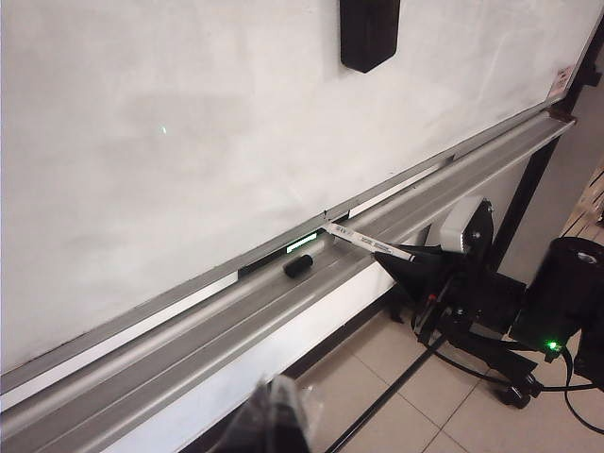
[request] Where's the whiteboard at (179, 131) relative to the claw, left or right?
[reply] Left
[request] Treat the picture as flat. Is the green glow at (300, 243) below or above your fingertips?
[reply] Above
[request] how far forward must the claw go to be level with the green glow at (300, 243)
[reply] Approximately 36.7 cm
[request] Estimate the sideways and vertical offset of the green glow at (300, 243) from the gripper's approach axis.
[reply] Left 0.6 cm, down 18.0 cm
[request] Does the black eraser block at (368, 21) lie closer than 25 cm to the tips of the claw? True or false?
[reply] False
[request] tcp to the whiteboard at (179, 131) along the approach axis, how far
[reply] Approximately 23.7 cm
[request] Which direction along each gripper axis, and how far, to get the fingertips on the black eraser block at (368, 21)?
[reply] Right 5.4 cm, up 5.7 cm, forward 32.6 cm
